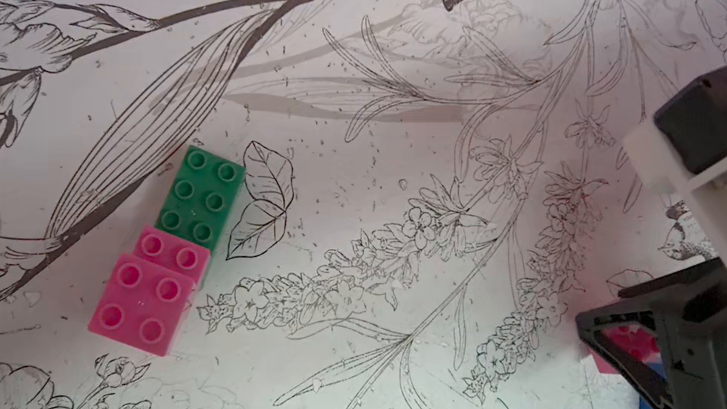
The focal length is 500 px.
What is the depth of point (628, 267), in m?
0.329
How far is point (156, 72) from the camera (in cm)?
28.4
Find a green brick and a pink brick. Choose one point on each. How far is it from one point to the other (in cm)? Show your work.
Green brick: at (209, 179), depth ≈ 25.7 cm
Pink brick: at (139, 311), depth ≈ 20.1 cm
Gap across the image ≈ 5.5 cm
Depth gap = 25.7 - 20.1 = 5.6 cm
Total distance = sqrt(gap across the image^2 + depth gap^2) = sqrt(5.5^2 + 5.6^2) = 7.8 cm
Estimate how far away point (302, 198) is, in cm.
28.7
